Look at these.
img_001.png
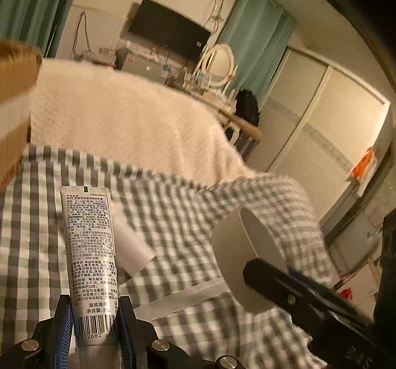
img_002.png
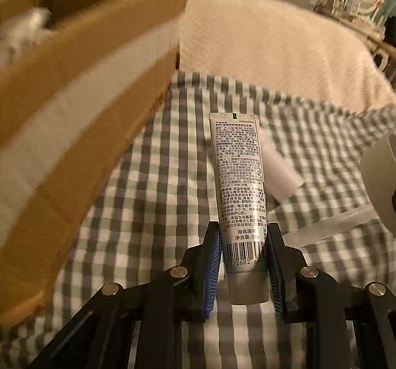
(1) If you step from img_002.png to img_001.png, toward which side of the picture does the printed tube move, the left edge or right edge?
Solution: left edge
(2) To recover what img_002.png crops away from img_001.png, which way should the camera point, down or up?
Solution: up
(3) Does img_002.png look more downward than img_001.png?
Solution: yes
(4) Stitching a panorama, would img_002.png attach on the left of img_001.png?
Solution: yes
